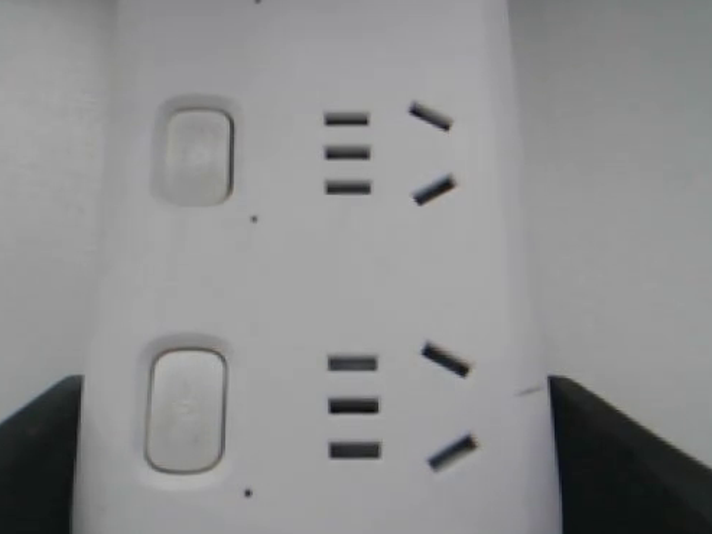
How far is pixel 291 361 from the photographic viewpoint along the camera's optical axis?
10.9cm

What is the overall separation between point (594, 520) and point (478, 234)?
0.05m

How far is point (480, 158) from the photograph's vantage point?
0.12 meters

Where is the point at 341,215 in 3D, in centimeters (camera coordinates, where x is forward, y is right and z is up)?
(11.8, -0.2, 0.9)

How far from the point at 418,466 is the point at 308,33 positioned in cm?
7.8

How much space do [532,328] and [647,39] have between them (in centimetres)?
8.7

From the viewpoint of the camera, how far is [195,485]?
10.2 cm

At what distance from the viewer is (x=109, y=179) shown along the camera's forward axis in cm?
12.2

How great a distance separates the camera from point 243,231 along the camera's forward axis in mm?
116

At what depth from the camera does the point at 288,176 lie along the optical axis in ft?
0.40

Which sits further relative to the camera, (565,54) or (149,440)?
(565,54)

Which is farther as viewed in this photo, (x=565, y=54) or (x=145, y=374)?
(x=565, y=54)

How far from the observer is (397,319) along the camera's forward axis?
11.2cm

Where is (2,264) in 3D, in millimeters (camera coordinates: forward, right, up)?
(135, -68, 0)

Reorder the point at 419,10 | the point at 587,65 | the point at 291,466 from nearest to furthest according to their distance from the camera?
the point at 291,466 → the point at 419,10 → the point at 587,65

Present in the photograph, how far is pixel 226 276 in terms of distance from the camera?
0.11m

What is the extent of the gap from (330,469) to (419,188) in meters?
0.05

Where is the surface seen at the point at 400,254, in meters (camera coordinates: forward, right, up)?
(0.116, 0.007, 0.002)

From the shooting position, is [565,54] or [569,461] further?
[565,54]

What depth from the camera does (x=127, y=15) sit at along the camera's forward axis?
5.19 inches

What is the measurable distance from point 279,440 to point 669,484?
5.1 cm

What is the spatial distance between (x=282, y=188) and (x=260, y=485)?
0.05 metres

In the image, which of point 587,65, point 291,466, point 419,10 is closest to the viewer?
point 291,466
